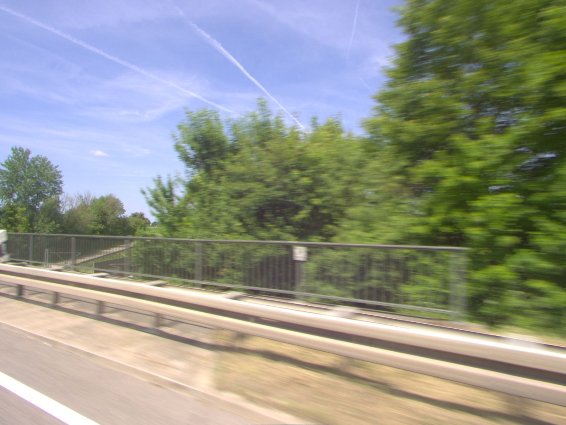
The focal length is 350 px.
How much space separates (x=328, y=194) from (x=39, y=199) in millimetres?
66747

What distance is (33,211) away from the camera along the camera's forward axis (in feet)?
197

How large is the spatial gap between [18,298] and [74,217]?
76002 mm

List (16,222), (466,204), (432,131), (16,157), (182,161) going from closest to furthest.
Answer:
(466,204)
(432,131)
(182,161)
(16,222)
(16,157)

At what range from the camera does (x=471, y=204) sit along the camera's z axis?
6280mm

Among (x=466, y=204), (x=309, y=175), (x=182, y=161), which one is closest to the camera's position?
(x=466, y=204)

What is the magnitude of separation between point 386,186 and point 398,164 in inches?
23.5

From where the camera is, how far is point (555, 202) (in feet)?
17.1

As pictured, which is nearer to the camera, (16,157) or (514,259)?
(514,259)

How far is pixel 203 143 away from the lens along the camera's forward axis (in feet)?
35.4

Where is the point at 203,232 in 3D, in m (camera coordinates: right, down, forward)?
(-2.32, 0.55, 10.20)

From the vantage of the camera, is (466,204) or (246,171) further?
(246,171)

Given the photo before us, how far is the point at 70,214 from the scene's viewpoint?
67848 millimetres

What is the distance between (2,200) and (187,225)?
58.0 meters

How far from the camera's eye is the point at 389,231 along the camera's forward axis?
6737mm

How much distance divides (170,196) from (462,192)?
9.13 meters

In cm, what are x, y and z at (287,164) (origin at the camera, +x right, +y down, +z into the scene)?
(11, -109, 828)

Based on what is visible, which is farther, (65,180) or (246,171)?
(65,180)

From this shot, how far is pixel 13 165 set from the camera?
5712 cm

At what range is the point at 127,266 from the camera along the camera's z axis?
8.48 metres

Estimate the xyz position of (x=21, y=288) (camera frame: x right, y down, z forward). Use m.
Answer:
(-4.96, 1.38, 6.66)

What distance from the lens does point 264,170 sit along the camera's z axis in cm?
859

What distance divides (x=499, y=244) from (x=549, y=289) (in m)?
1.14
